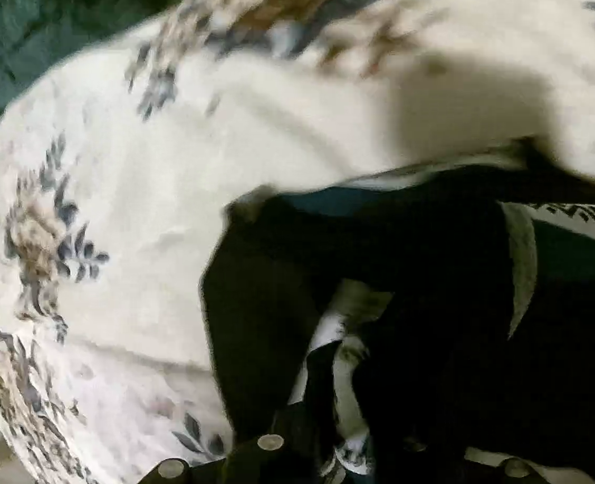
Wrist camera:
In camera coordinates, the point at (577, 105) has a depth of 5in.
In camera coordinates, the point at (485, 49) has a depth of 5in.
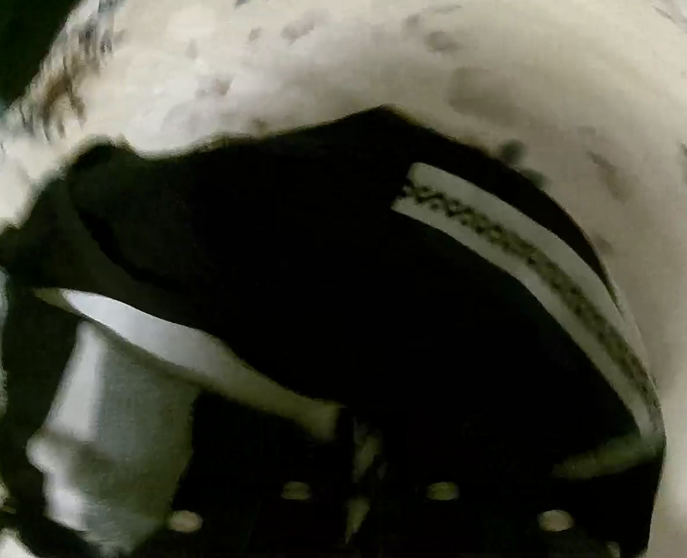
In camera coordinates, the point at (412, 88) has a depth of 5in.
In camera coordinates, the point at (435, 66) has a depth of 5in.
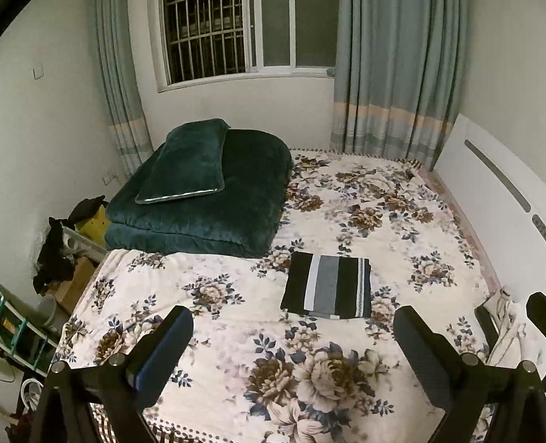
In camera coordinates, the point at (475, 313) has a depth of 23in.
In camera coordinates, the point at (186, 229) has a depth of 35in.
